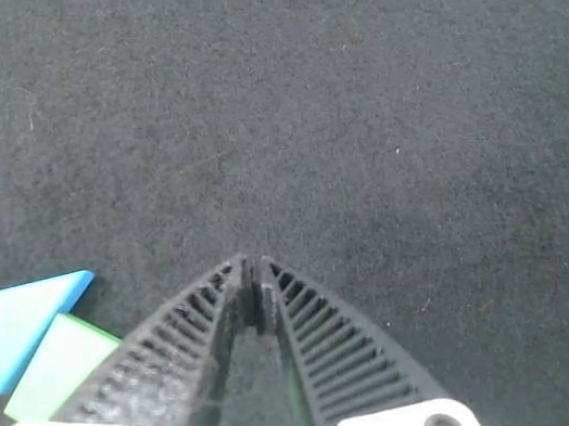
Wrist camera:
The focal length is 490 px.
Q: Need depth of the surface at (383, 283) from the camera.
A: It's roughly 16.7 cm from the lens.
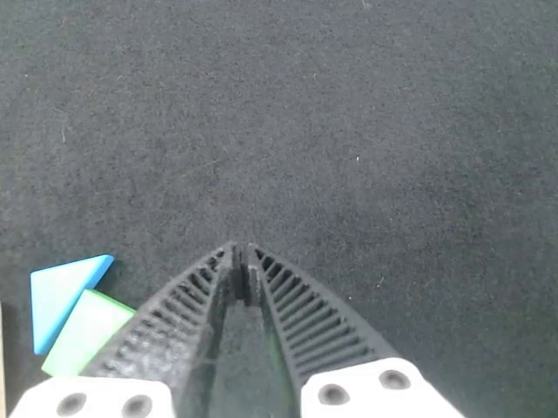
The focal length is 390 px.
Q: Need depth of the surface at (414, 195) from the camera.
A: It's roughly 17.2 cm from the lens.
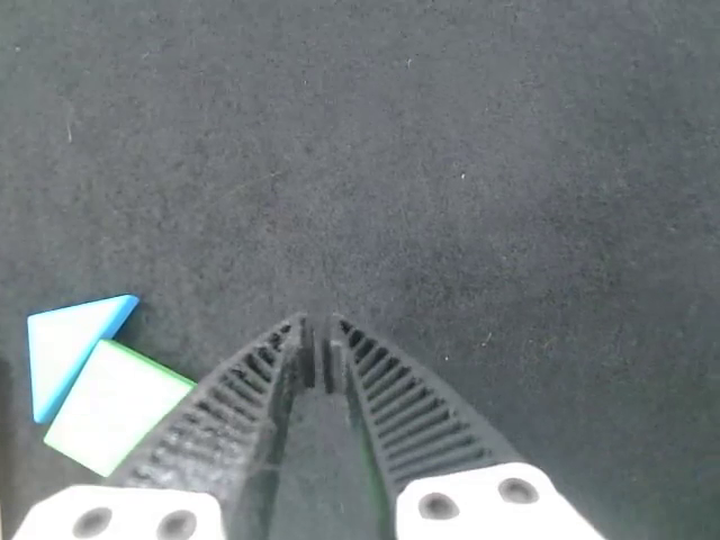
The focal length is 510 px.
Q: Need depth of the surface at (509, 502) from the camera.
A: It's roughly 7.6 cm from the lens.
